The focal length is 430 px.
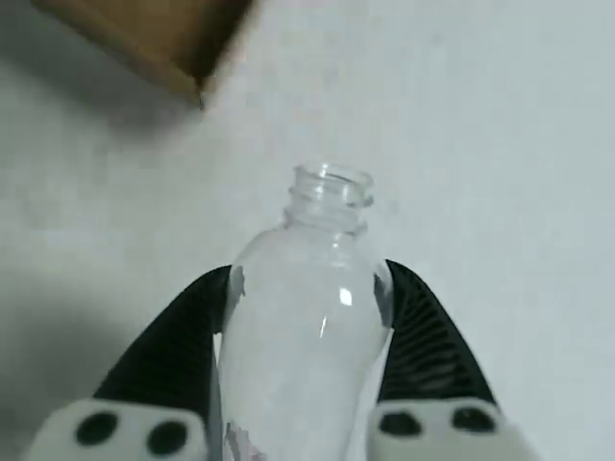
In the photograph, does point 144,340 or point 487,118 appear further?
point 487,118

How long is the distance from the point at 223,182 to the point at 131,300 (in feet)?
0.253

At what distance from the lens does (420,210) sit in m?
0.257

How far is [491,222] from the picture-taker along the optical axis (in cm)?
26.7

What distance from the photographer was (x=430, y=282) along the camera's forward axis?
26.0cm

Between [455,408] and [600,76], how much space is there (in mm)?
285

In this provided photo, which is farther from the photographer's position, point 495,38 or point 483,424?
point 495,38

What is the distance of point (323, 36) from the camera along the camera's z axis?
0.786 feet

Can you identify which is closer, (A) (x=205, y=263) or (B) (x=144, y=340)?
(B) (x=144, y=340)

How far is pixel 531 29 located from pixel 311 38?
0.453ft

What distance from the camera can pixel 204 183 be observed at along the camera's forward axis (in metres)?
0.230

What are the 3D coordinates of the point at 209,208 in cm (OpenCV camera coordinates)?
(-5.7, -1.2, 23.1)

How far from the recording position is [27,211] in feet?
0.694

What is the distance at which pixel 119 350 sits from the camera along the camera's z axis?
22.4 cm

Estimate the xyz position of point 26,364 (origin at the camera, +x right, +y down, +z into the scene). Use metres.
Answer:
(-0.144, 0.066, 0.214)

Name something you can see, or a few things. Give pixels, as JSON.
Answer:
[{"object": "open bottle", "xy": [307, 327]}]

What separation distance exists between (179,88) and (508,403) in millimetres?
266

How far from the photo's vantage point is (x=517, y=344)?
0.274 metres
